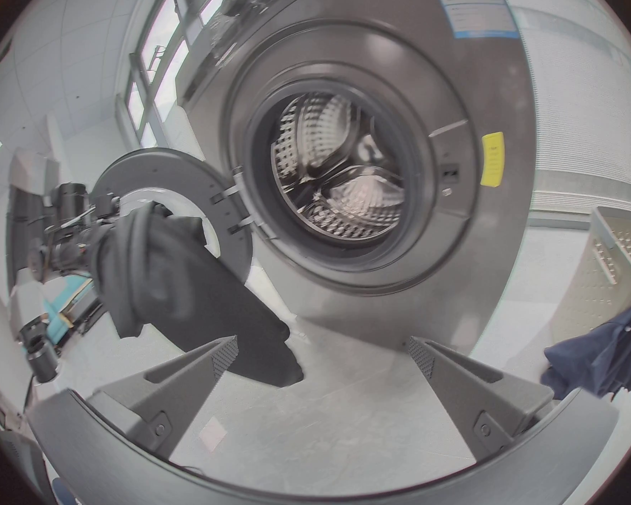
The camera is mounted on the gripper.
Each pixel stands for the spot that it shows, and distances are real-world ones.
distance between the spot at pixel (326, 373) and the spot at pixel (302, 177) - 63.6cm
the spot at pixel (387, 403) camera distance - 35.5cm
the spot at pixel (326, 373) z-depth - 47.3cm
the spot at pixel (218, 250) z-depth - 39.4cm
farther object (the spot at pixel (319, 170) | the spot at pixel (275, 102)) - The spot at pixel (319, 170)
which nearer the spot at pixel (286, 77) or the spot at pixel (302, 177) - The spot at pixel (286, 77)
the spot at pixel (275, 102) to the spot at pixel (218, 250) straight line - 32.0cm
